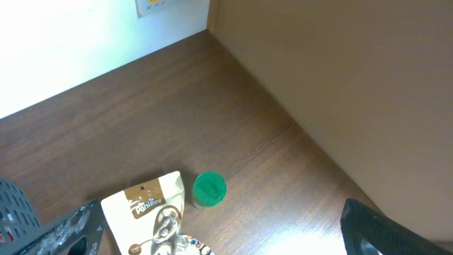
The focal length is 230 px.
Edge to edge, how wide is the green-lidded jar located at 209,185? My estimate is 6.5cm.
